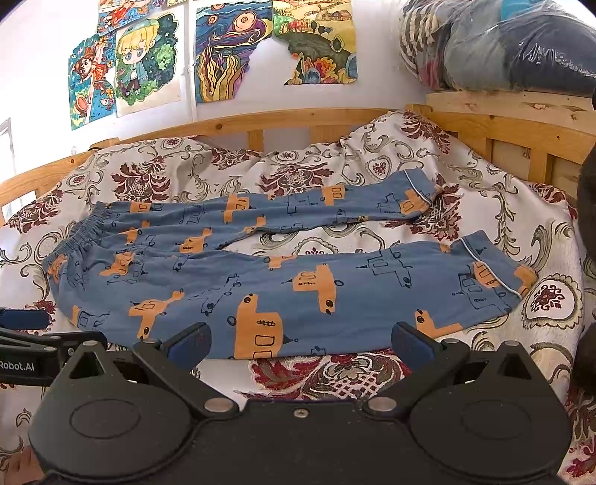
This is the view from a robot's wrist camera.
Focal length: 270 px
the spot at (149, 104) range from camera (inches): 29.3
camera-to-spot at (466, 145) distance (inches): 22.4
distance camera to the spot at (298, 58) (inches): 28.7
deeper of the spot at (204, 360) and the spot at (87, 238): spot at (87, 238)
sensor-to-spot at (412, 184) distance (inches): 18.3
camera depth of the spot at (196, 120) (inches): 31.3
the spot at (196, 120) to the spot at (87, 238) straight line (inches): 23.1
